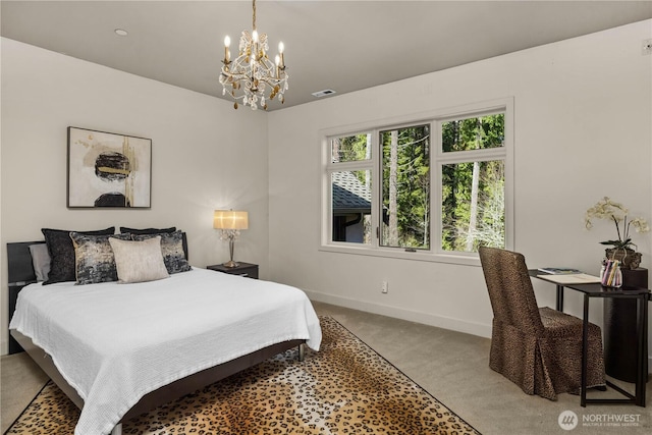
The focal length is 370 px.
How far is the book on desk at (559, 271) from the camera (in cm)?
294.6
